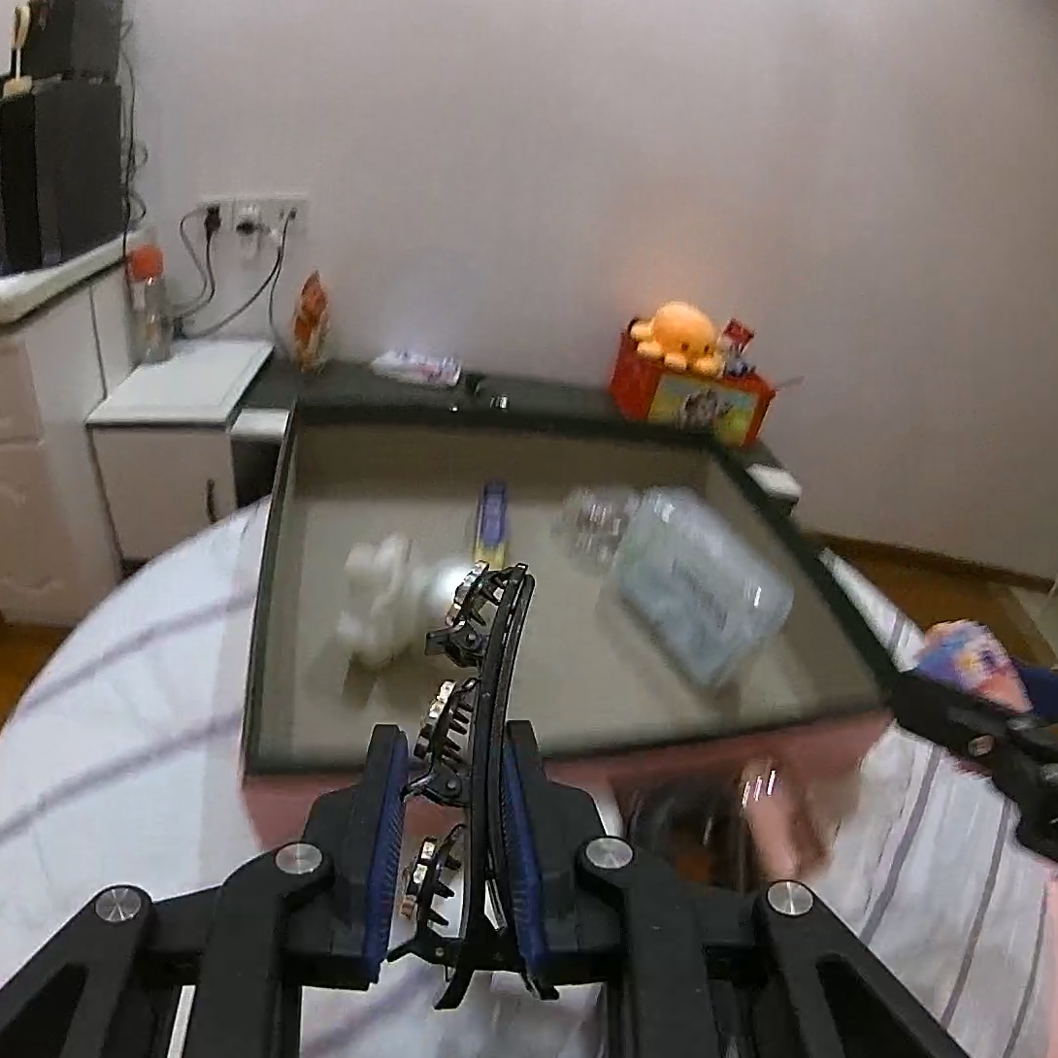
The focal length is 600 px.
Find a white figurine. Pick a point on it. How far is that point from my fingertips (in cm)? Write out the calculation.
Where the fingertips would meet: at (443, 744), depth ~ 13.1 cm
White figurine: at (397, 595), depth ~ 23.5 cm
Forward = object depth - fingertip depth = 23.5 - 13.1 = 10.4 cm
Right of the fingertips ~ -1.8 cm
Down from the fingertips ~ -3.2 cm
Total distance = sqrt(forward**2 + right**2 + down**2) = sqrt(10.4**2 + (-1.8)**2 + (-3.2)**2) = 11.0 cm
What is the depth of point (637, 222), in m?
1.093
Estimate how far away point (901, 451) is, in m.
1.454
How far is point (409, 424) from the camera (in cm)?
34.7
